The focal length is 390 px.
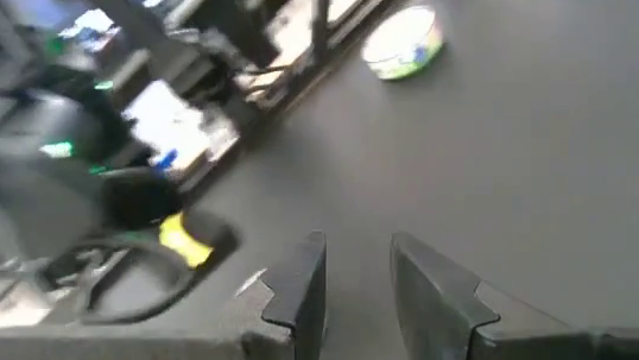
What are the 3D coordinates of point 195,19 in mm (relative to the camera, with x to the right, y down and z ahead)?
(-259, -336, 810)

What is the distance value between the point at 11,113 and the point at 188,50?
0.313m

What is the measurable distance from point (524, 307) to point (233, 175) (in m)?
0.508

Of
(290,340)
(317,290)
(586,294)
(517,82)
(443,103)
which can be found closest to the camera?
(290,340)

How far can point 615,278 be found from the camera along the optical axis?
0.202 metres

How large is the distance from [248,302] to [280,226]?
347 mm

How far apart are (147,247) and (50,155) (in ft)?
0.319

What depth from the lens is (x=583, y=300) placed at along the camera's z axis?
0.205 m

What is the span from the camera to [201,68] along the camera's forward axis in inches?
19.26

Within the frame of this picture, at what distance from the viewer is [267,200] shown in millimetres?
456

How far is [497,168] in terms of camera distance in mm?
289

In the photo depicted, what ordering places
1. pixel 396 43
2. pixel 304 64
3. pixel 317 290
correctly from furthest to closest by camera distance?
pixel 304 64 → pixel 396 43 → pixel 317 290

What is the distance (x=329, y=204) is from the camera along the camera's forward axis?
38.3 cm

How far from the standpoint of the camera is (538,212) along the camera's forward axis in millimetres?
250

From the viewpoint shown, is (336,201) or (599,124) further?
(336,201)

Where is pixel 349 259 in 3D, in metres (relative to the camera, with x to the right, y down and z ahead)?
(0.026, 0.067, 0.326)

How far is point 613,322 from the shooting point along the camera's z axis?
0.628ft

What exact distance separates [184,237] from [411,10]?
14.06 inches

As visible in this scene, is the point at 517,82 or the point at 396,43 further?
the point at 396,43

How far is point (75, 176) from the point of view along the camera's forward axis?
0.188 meters

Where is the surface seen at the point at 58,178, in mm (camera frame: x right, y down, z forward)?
(-122, -1, 181)

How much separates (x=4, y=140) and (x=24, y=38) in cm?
6.6
